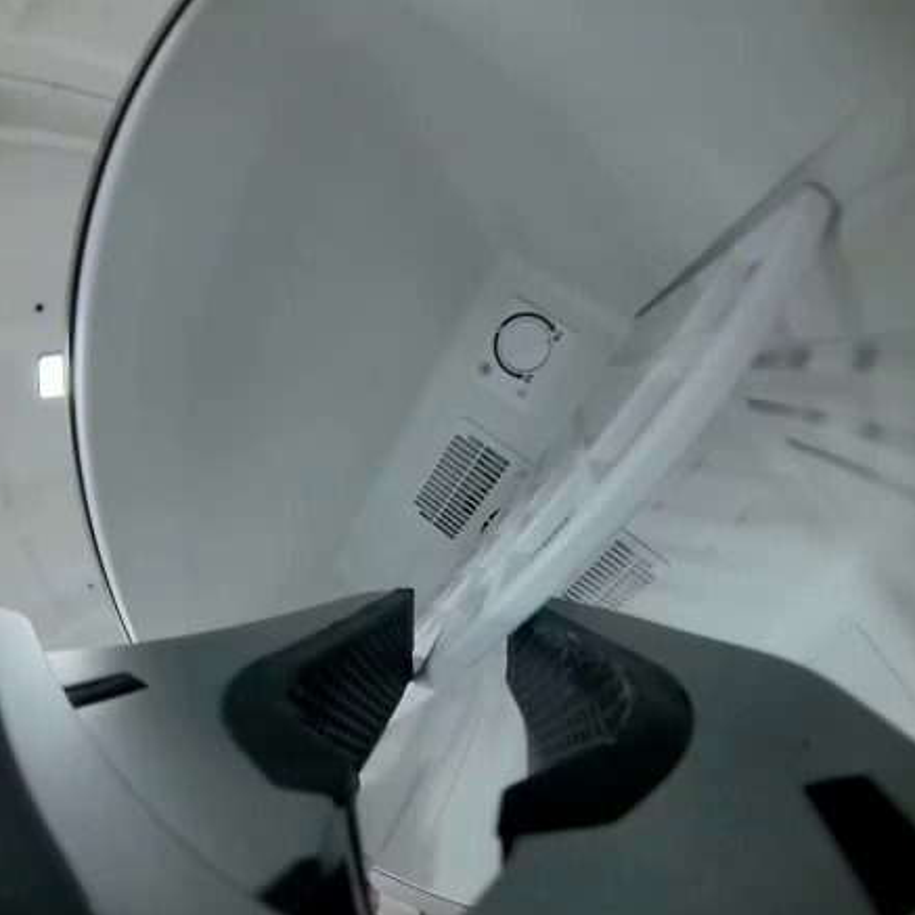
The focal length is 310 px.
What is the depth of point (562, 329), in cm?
19.3
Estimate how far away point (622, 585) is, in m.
0.219
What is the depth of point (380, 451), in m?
0.239
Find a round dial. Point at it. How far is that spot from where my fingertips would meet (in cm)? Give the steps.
Where the fingertips would meet: pixel (444, 582), depth: about 10.7 cm
Round dial: pixel (522, 346), depth: about 20.4 cm
Ahead = object depth - fingertip depth = 20.4 - 10.7 = 9.7 cm
Right of the fingertips: about 4.5 cm
Down from the fingertips: about -11.1 cm
Total distance = sqrt(ahead^2 + right^2 + down^2) = sqrt(9.7^2 + 4.5^2 + (-11.1)^2) = 15.4 cm
